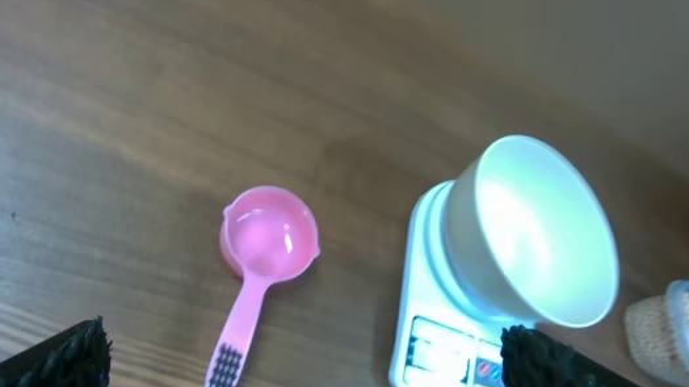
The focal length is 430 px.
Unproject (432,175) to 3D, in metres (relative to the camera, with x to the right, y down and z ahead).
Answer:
(0.093, -0.020, 0.465)

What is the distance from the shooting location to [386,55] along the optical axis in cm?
50.2

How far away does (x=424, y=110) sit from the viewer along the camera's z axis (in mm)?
499

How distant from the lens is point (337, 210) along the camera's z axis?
38.6cm

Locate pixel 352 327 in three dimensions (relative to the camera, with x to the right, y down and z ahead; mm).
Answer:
(6, 110, 351)

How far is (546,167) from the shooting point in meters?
0.414

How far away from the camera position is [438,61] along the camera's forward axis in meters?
0.549

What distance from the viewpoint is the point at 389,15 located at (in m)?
0.534

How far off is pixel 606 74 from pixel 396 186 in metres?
0.417

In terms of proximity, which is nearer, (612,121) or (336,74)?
(336,74)

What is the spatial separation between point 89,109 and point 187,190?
0.309 feet

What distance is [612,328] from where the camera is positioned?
1.710 ft

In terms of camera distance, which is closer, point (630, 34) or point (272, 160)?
point (272, 160)

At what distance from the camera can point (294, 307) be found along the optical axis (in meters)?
0.332

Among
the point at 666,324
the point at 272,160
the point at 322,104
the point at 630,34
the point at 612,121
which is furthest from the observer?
the point at 612,121

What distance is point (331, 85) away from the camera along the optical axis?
0.441 metres

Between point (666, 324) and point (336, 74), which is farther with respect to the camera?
point (666, 324)

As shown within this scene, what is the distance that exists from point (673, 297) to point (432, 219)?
311 millimetres

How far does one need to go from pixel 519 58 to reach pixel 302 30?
35.1cm

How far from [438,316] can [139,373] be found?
9.37 inches

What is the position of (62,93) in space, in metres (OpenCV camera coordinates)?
(-0.210, -0.074, 0.302)

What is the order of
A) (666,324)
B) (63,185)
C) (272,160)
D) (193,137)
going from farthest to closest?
1. (666,324)
2. (272,160)
3. (193,137)
4. (63,185)

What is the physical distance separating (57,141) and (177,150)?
0.274 ft
